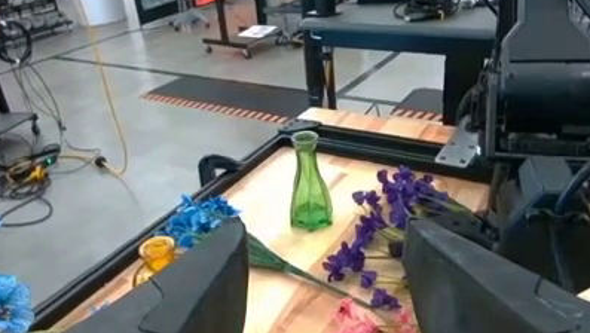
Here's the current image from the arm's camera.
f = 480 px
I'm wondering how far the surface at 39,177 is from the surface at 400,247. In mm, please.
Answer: 2634
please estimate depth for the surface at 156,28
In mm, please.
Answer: 5685
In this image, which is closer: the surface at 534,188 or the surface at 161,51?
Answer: surface at 534,188
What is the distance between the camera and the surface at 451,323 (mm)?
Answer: 84
